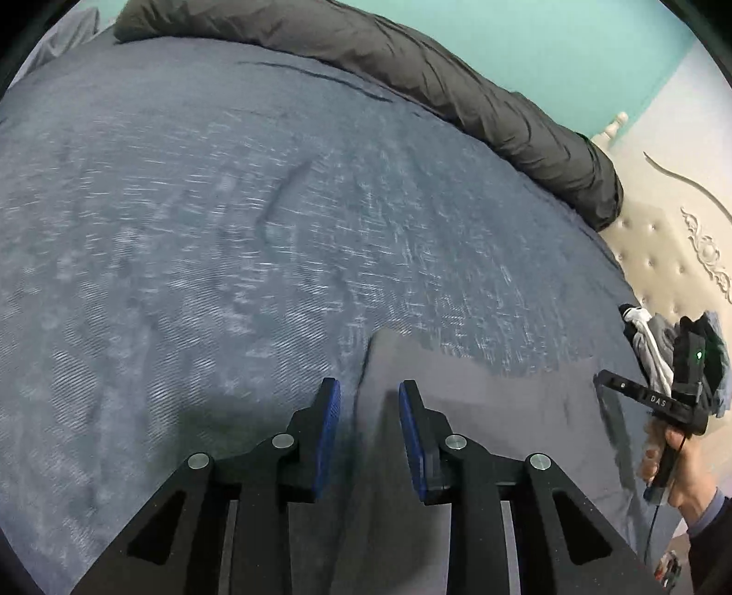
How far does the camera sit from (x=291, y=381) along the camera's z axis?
122 millimetres

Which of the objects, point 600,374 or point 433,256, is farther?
point 600,374

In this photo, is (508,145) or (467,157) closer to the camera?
(467,157)

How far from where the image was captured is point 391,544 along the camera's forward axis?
3.81 inches

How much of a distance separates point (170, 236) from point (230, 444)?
11.2cm

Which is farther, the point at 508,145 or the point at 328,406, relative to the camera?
the point at 508,145

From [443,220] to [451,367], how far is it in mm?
167

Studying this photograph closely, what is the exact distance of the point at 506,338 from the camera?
21.9cm

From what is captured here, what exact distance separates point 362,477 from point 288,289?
10.0 cm

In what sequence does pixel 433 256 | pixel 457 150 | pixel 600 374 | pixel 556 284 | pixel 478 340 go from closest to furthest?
pixel 478 340, pixel 433 256, pixel 600 374, pixel 556 284, pixel 457 150

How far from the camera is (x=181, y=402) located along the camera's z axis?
0.093 metres

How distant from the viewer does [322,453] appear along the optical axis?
7.5 cm

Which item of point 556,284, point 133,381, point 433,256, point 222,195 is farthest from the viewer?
point 556,284

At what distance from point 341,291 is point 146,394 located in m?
0.116

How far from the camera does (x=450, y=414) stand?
15.0 centimetres

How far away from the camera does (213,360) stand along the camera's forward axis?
109mm

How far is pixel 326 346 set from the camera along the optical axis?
0.140 m

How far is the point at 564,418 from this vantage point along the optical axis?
7.78 inches

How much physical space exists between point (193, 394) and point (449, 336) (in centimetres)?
15.4

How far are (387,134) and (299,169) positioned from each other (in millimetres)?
221

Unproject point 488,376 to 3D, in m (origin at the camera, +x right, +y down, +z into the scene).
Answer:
(0.086, 0.055, 0.183)

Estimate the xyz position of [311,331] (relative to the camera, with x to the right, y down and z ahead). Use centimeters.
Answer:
(-2.7, 1.7, 14.0)

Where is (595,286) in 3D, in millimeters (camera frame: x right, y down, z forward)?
(525, -32, 503)
